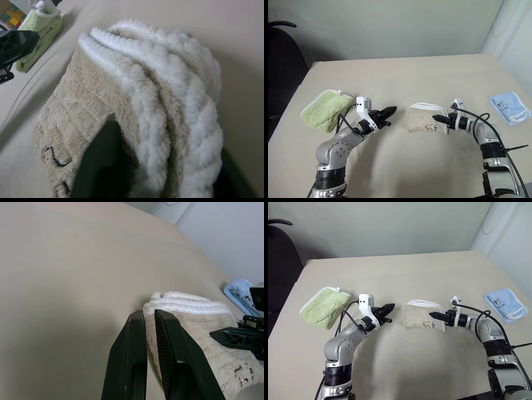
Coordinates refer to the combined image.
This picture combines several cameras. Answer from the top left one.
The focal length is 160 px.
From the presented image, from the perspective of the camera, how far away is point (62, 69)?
0.263 metres

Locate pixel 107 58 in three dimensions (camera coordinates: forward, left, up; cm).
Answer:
(9.0, 1.2, 2.2)

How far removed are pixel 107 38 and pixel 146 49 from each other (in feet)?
0.138

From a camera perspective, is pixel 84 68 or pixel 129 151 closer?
pixel 129 151

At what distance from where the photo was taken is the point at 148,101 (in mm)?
62

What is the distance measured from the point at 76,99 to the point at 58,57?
219mm

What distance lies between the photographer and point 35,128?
0.492 ft

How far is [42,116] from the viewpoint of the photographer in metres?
0.145

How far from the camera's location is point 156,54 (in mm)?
72

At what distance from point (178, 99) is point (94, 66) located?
6.7 centimetres

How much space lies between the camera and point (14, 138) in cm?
23.7

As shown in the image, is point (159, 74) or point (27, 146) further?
point (27, 146)

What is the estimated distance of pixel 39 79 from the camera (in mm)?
302

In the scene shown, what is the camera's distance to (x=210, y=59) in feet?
0.239

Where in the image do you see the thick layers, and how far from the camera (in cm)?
(157, 82), 6.6 cm

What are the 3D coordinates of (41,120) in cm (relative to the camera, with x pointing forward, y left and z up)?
(14.5, 8.0, -1.9)

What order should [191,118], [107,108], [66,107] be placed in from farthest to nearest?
[66,107] → [107,108] → [191,118]
